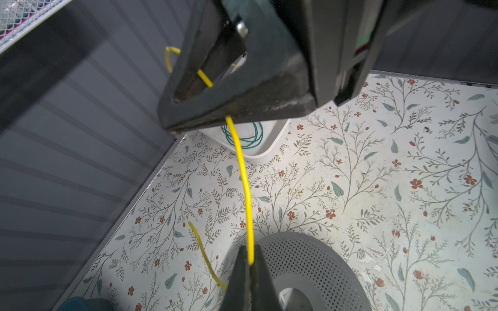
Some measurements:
How far apart are the jaw tips and the dark perforated disc located at (306, 267)? Roughly 0.216 meters
